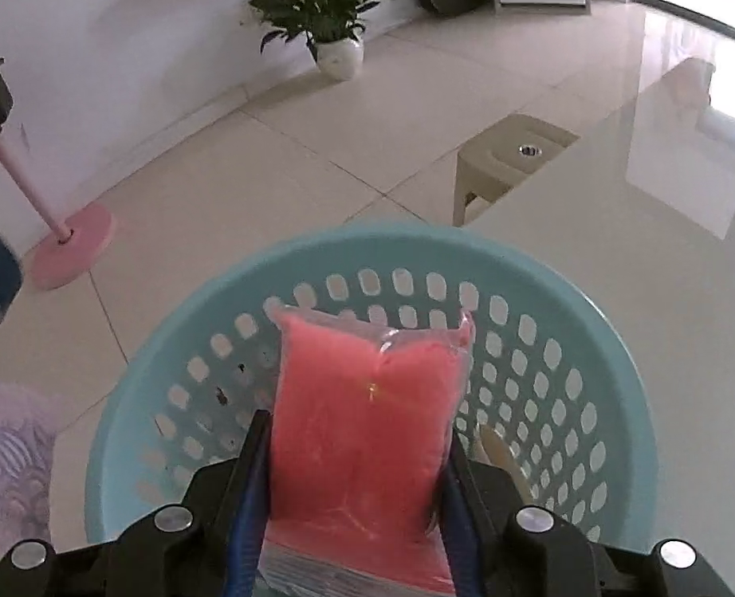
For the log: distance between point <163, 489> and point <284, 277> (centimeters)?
14.1 cm

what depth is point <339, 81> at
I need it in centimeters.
174.9 cm

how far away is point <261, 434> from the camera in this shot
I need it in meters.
0.102 m

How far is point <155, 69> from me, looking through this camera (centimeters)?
149.1 cm

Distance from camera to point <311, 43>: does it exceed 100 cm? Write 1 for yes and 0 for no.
1

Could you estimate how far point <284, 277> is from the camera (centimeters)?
28.5 cm

